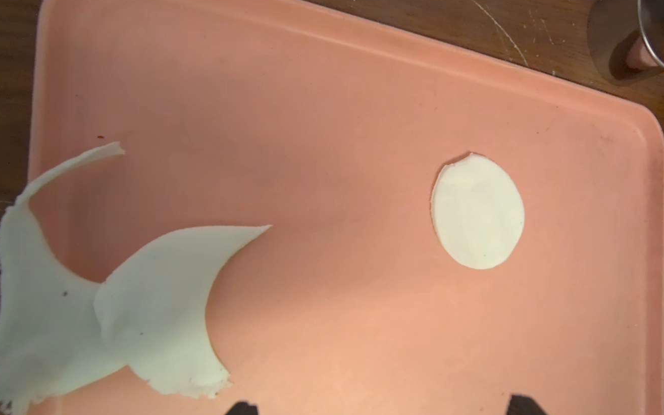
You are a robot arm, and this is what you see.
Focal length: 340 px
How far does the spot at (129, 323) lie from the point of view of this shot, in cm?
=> 14
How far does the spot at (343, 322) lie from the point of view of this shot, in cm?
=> 18
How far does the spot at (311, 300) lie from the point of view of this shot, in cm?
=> 17
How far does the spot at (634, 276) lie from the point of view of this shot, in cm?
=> 25
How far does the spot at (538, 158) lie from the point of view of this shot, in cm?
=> 22
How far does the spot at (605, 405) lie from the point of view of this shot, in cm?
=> 23
